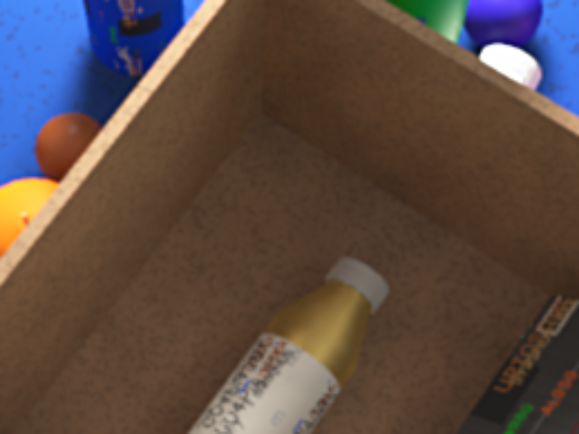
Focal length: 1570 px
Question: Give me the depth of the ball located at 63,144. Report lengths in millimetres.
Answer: 811

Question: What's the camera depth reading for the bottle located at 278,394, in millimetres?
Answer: 751

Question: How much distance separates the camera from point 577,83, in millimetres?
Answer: 876

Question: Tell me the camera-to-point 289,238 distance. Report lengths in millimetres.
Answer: 832

